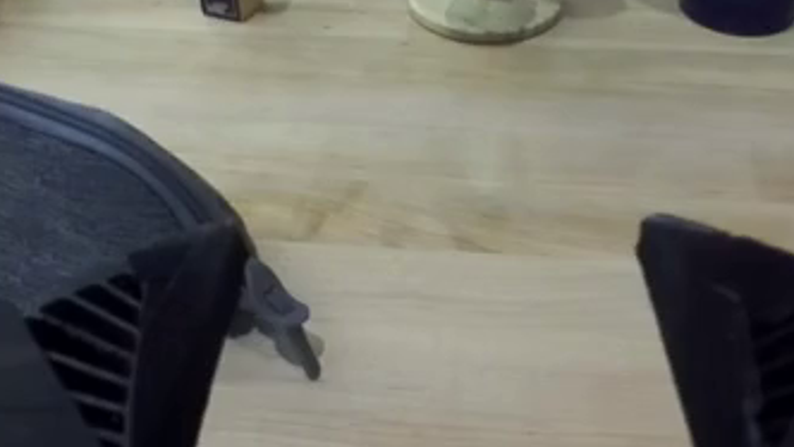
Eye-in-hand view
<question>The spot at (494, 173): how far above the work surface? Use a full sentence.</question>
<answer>Measured up from the work surface, the spot at (494, 173) is at 0.0 cm.</answer>
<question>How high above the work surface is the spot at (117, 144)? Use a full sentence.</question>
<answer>Measured up from the work surface, the spot at (117, 144) is at 8.5 cm.</answer>
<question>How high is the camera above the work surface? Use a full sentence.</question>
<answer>The camera is 28.5 cm above the work surface.</answer>
